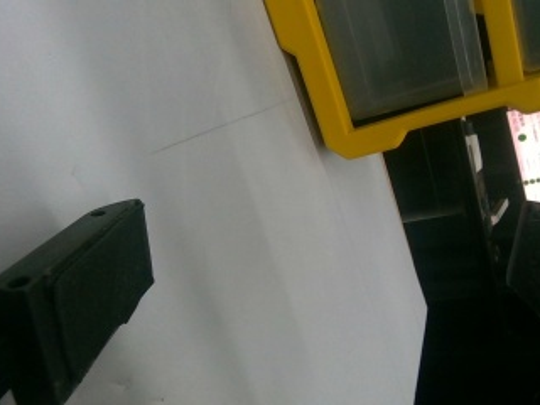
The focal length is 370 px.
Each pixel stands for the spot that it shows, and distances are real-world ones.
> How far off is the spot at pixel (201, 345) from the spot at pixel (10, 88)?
About 3.7 in
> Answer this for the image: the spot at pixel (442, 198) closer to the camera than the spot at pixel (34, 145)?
No
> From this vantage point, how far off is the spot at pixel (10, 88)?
About 3.7 in
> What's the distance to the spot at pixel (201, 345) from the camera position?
About 5.1 in
